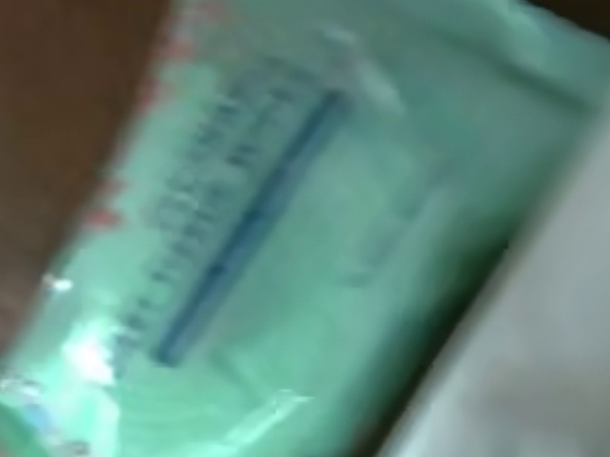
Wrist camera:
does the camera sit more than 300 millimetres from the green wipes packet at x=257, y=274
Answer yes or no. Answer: no
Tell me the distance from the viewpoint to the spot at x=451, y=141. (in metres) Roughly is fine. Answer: 0.12 metres.
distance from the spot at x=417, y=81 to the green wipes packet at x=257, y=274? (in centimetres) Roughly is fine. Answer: I'd say 4 centimetres.
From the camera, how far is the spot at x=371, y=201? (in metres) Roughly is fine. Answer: Maybe 0.12 metres.
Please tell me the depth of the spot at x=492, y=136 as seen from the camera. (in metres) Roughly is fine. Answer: That's 0.12 metres.
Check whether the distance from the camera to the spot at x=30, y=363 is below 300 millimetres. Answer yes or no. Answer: yes
